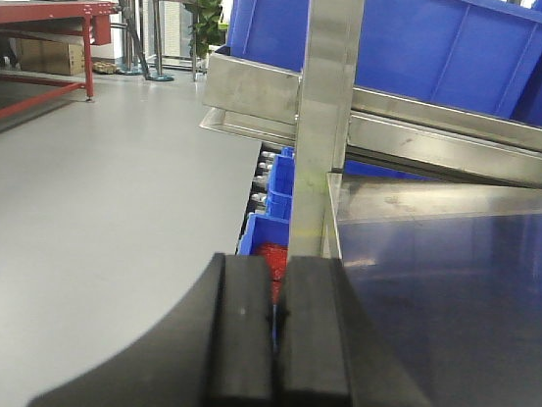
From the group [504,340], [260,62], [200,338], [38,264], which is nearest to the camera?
[200,338]

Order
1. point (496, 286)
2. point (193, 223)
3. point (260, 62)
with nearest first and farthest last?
point (496, 286)
point (260, 62)
point (193, 223)

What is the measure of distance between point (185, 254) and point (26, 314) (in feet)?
2.201

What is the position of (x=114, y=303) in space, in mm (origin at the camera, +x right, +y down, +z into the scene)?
(-490, 312, 1524)

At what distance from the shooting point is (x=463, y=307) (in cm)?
33.7

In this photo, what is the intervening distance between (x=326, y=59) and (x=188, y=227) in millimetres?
1680

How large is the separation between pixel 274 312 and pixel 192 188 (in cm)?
247.0

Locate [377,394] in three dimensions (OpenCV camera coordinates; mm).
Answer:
(15, 28, 72)

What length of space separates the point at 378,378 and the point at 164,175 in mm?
2541

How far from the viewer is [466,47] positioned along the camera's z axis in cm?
68.1

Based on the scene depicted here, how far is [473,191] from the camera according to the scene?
573 millimetres

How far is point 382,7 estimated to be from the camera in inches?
25.89

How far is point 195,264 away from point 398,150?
4.789 ft

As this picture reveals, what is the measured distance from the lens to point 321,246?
0.579 m

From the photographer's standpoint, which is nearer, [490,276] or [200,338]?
[200,338]

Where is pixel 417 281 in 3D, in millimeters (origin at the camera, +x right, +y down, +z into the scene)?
(109, 58, 367)

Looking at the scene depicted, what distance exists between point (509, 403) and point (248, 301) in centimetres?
24.8

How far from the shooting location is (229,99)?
2.080ft

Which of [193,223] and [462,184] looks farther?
[193,223]

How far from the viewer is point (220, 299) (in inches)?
3.83

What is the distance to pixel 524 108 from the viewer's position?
750 millimetres

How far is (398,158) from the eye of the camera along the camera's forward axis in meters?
0.628

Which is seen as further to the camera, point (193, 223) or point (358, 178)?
point (193, 223)
